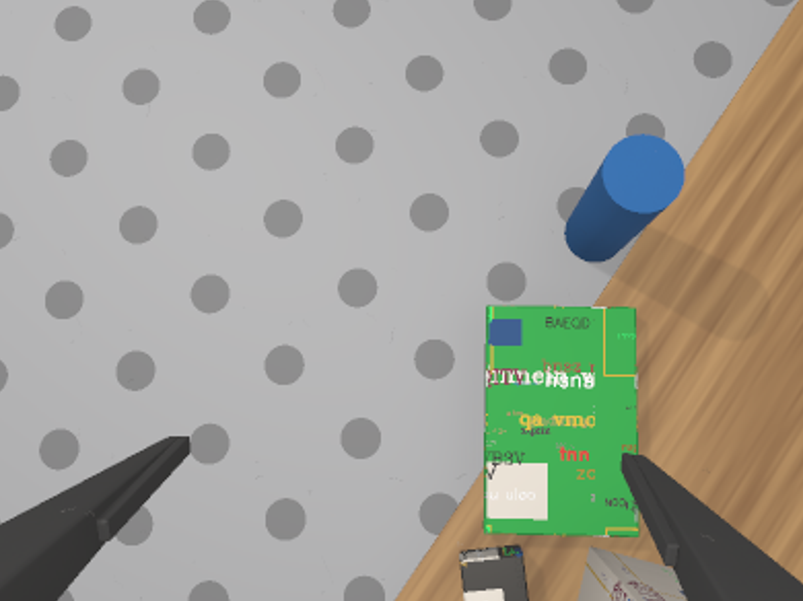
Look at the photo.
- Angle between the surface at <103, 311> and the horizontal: 0°
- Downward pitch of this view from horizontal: 80°
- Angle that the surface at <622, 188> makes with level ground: 1°
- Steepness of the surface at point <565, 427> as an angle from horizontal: 0°
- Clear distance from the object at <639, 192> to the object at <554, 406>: 2.1 cm
